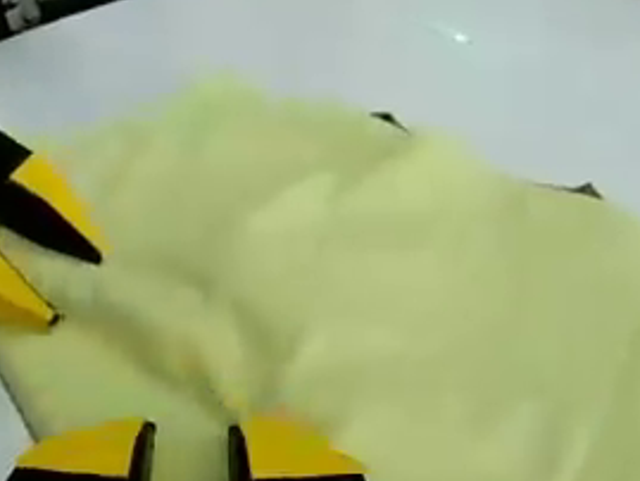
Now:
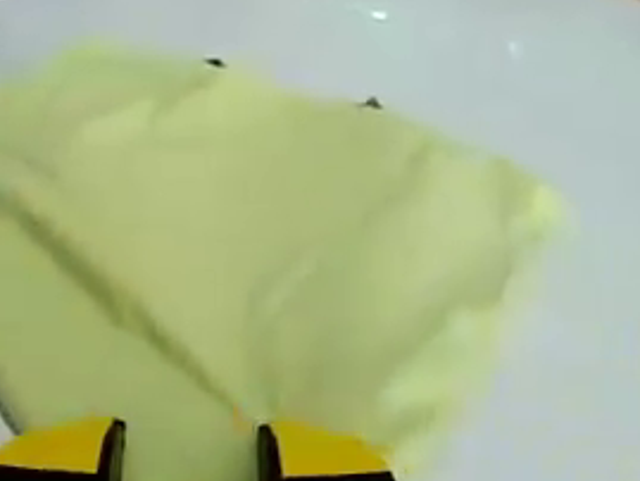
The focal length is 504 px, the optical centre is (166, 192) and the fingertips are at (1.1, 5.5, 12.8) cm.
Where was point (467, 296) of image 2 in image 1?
out of view
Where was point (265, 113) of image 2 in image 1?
[480, 201]
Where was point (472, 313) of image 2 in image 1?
out of view
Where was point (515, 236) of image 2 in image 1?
out of view
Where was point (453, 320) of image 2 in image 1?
out of view
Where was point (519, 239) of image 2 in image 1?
out of view
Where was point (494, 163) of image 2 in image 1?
out of view
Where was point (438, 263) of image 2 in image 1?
out of view
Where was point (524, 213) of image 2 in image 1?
out of view
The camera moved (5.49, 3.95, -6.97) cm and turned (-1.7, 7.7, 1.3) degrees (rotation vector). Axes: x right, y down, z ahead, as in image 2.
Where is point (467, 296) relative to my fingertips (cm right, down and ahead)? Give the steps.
Match in image 1: out of view, so can't triangulate
Depth ~ 14.8 cm
Right of the camera ~ 10.3 cm
Down from the camera ~ 3.6 cm
From the fingertips = (right, down, depth) - fingertips = (10.3, 3.6, 14.8) - (1.1, 5.5, 12.8) = (9.2, -1.9, 2.0) cm
Is that point where the fingertips would close? no
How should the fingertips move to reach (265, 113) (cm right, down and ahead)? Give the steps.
Match in image 1: (480, 201)
Lens distortion: too large to triangulate
Depth ~ 27.8 cm
Right of the camera ~ 5.6 cm
Down from the camera ~ -4.5 cm
From the fingertips = (right, down, depth) - fingertips = (5.6, -4.5, 27.8) - (1.1, 5.5, 12.8) = (4.5, -10.0, 15.0) cm
Is that point where the fingertips would close? no
